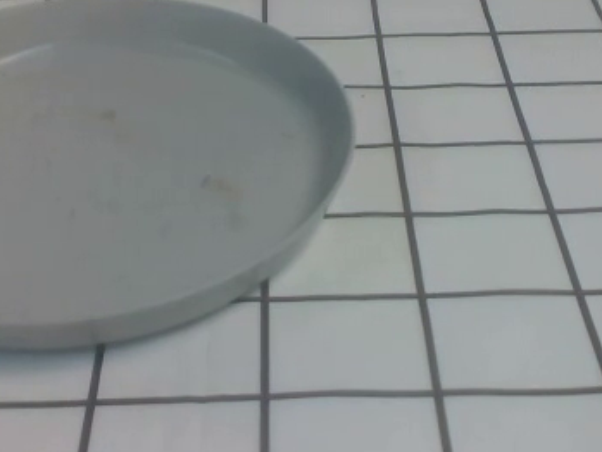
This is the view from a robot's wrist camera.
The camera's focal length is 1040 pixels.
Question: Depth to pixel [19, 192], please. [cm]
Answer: Around 37.1 cm.

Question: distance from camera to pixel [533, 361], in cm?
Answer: Around 30.9 cm.

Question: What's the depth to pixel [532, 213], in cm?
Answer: Around 36.3 cm.

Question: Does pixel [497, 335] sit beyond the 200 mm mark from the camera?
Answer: Yes.

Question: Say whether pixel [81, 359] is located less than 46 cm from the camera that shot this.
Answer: Yes.

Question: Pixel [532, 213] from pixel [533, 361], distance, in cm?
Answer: Around 7.1 cm.

